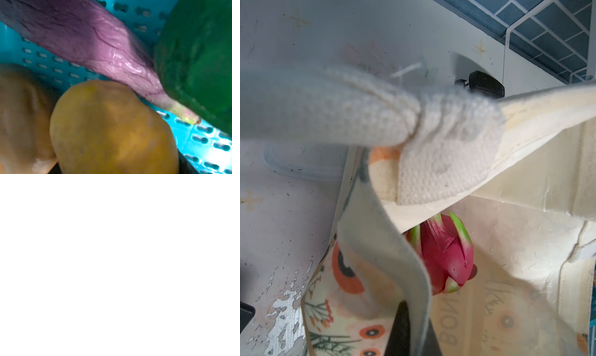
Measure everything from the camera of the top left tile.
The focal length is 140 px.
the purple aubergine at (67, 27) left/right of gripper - Left
